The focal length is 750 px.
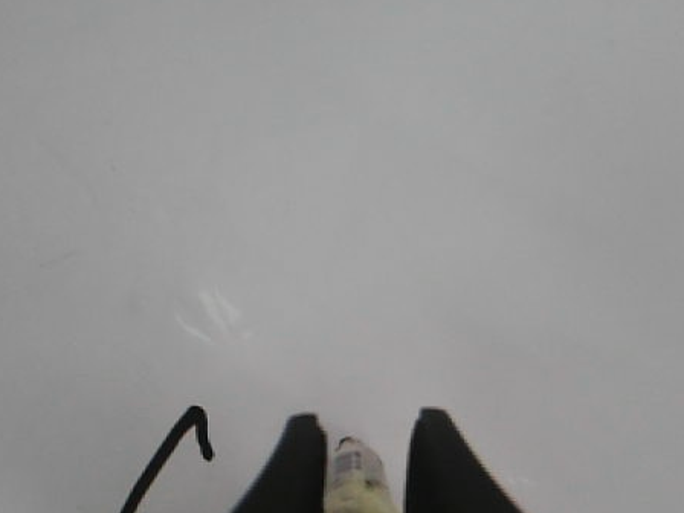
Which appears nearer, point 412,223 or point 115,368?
point 412,223

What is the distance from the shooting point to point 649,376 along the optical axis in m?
0.179

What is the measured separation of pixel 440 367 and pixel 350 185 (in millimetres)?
56

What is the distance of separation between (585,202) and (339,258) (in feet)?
0.218

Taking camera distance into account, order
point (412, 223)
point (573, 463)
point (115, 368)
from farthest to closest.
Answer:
point (115, 368), point (412, 223), point (573, 463)

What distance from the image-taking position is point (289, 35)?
0.730 feet

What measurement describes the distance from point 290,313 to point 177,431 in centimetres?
4.7

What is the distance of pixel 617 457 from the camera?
0.178m

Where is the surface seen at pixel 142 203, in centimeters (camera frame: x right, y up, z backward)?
(-6.0, 1.6, -23.0)

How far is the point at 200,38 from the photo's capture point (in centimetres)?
23.3

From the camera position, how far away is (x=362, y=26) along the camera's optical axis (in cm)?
21.4

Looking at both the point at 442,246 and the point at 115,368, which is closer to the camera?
the point at 442,246

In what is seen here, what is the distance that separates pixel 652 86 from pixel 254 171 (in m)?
0.110

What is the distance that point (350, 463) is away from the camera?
186 millimetres

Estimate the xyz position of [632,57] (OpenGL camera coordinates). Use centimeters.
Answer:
(7.5, 5.1, -19.1)

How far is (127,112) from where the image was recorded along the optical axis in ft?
0.782

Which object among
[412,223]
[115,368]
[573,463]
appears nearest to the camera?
[573,463]

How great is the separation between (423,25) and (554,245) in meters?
0.071

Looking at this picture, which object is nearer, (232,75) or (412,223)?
(412,223)

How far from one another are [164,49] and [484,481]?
0.188 metres

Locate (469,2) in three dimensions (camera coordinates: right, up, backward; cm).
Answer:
(3.5, 6.9, -20.5)

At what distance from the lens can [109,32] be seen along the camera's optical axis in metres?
0.246

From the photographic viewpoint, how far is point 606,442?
17.9 centimetres
